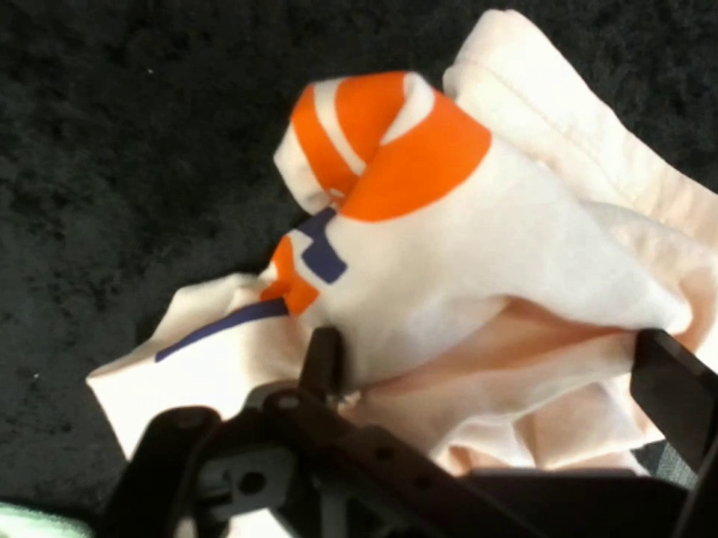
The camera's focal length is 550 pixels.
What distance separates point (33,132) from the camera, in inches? roughly 7.1 inches
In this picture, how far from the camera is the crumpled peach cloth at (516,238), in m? roughly 0.137 meters
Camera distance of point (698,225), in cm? roughly 18.3 centimeters
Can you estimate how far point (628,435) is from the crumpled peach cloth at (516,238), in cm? roughly 7.0 centimeters
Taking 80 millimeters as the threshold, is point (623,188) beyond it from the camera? yep
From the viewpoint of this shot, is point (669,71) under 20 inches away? yep
